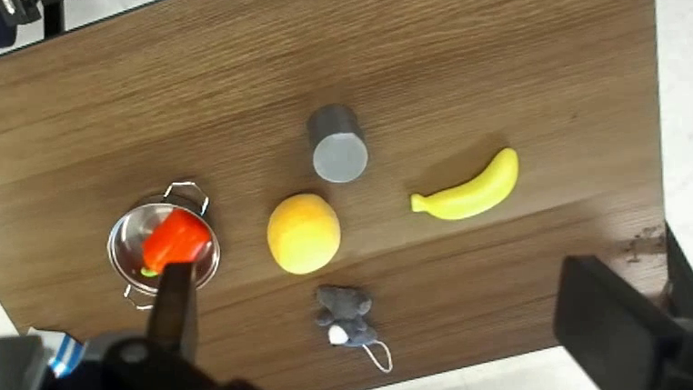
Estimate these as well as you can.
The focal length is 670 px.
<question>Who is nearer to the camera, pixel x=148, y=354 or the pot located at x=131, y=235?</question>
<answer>Pixel x=148, y=354</answer>
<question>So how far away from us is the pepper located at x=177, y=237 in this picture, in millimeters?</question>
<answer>571 millimetres</answer>
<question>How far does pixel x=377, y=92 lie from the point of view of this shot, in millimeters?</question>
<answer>563 millimetres</answer>
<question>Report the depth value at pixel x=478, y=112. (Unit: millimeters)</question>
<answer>581 millimetres</answer>
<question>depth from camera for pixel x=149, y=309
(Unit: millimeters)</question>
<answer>642 millimetres</answer>
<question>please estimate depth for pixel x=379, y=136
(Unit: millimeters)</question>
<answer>582 millimetres</answer>
